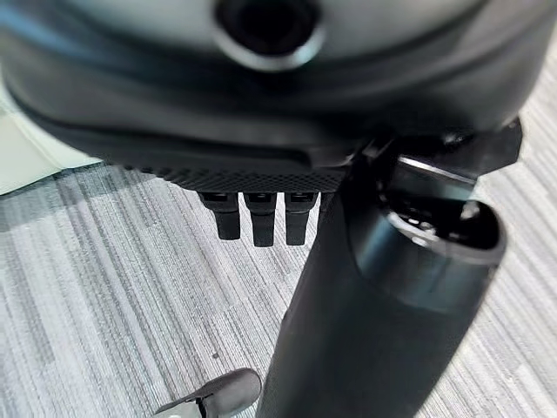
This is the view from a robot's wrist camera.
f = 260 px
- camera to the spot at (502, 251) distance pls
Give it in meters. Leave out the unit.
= 0.060
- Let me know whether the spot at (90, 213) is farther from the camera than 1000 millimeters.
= no
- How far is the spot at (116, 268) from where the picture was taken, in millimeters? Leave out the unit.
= 612
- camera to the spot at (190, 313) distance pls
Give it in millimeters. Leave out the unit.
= 605
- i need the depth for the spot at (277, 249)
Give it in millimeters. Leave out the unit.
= 665
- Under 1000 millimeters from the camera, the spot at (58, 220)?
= yes
